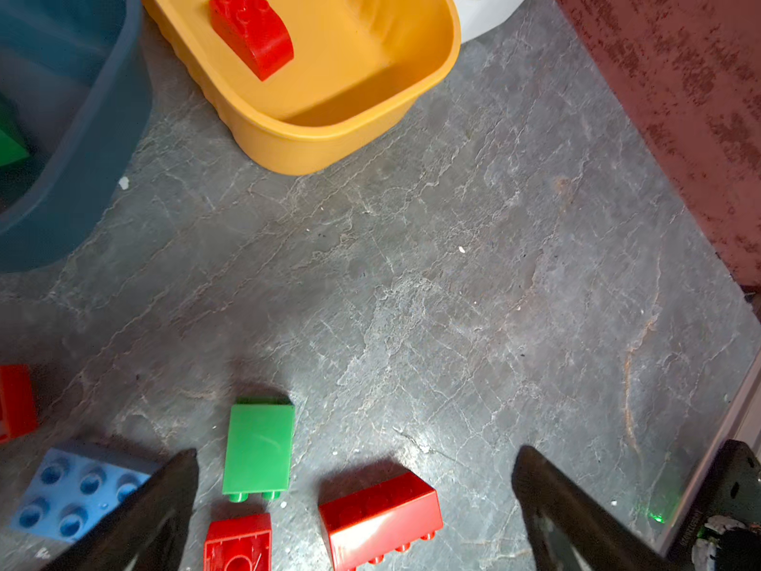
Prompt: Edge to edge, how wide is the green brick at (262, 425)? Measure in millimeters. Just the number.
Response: 31

